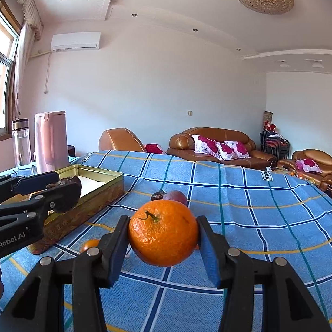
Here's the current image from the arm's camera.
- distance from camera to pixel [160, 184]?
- Approximately 0.464 metres
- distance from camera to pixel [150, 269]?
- Approximately 0.188 metres
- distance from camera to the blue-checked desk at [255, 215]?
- Approximately 0.324 metres
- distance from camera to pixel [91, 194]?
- Approximately 0.290 metres
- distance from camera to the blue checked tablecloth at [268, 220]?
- Approximately 0.297 metres
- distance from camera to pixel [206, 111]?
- Approximately 3.122 metres
